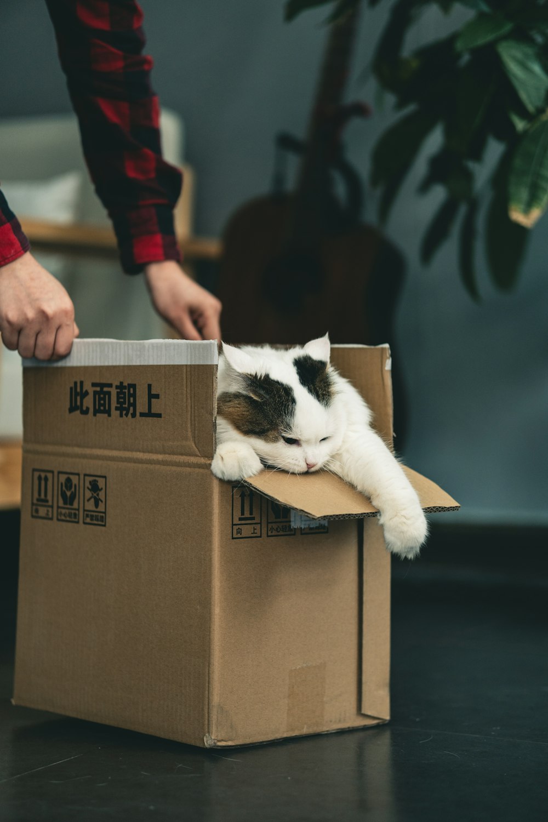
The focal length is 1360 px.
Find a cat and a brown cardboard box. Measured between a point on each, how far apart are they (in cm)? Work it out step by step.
Cat: pixel (309, 432), depth ~ 142.8 cm
Brown cardboard box: pixel (192, 560), depth ~ 138.8 cm
Gap in the image plane ~ 17.9 cm
Depth gap = 142.8 - 138.8 = 4.0 cm
Distance = sqrt(gap in the image plane**2 + depth gap**2) = sqrt(17.9**2 + 4.0**2) = 18.3 cm
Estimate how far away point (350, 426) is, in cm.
148.7
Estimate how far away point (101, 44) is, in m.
1.682
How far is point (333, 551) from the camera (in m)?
1.469
